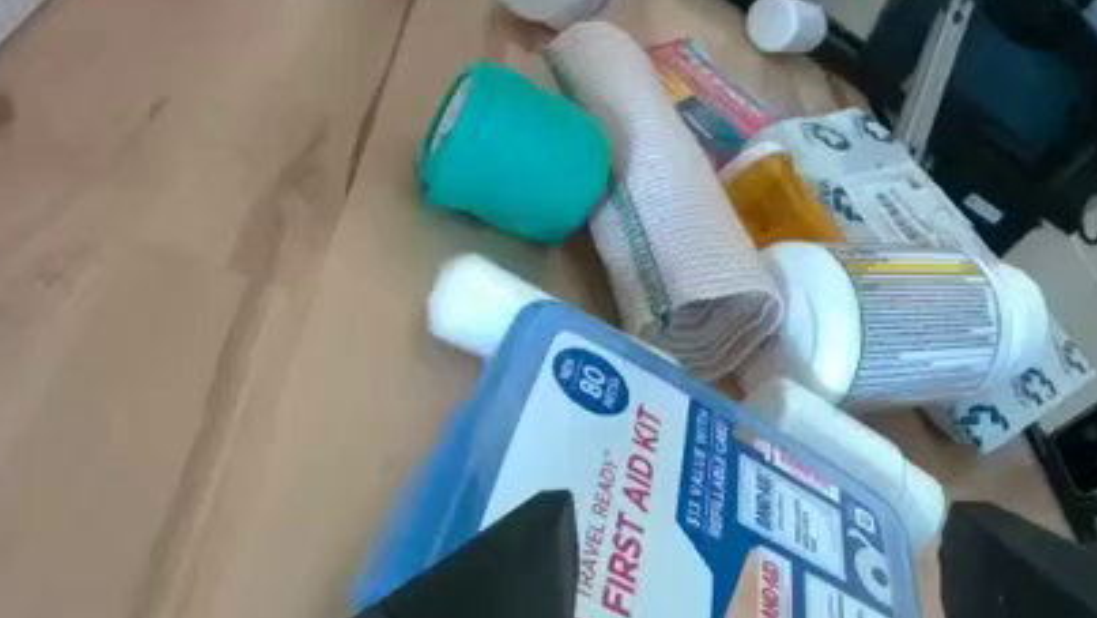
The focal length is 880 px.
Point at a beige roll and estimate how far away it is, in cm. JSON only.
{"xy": [700, 300], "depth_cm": 32.8}
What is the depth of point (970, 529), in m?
0.096
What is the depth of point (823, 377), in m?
0.351
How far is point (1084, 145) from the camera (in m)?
0.823
